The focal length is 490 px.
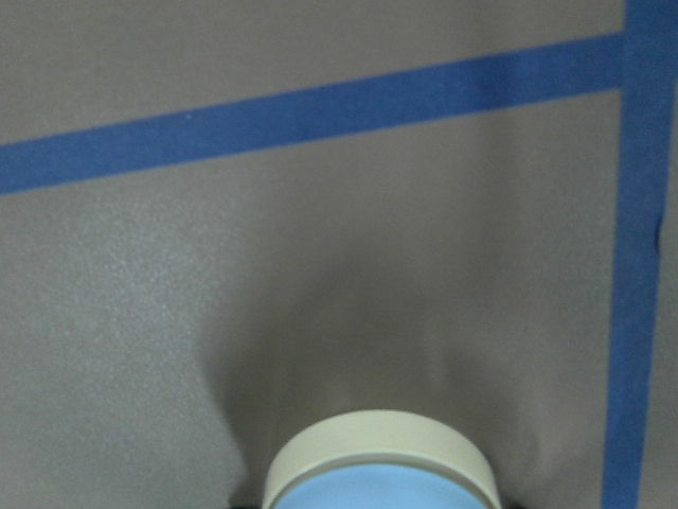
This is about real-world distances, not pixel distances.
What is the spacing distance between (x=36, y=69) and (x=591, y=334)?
147mm

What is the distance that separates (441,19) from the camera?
0.324ft

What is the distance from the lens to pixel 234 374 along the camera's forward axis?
0.457 feet

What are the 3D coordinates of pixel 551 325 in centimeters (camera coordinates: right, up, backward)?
(5.6, -1.8, -12.9)

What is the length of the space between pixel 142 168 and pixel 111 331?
4.8 cm

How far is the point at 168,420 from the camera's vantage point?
0.147 metres

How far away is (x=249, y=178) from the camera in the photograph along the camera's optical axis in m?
0.114

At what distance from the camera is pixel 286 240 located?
0.121m

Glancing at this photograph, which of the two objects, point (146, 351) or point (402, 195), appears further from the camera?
point (146, 351)

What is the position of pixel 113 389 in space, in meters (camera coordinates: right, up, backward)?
(-0.065, -0.039, -0.143)

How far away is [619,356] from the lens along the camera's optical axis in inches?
5.23

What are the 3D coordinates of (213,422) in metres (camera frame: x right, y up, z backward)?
(-0.037, -0.050, -0.147)

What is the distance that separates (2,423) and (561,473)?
173mm

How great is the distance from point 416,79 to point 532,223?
0.143 feet

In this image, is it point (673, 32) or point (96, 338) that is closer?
point (673, 32)

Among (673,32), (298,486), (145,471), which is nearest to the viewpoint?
(673,32)

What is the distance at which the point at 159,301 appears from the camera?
0.130 meters

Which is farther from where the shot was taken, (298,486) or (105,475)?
(105,475)

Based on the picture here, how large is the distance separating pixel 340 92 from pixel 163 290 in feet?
0.221

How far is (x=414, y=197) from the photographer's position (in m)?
0.115

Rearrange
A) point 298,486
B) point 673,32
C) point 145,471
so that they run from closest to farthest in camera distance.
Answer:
point 673,32 → point 298,486 → point 145,471

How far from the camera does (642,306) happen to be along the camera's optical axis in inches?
4.97

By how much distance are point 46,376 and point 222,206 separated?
0.254ft
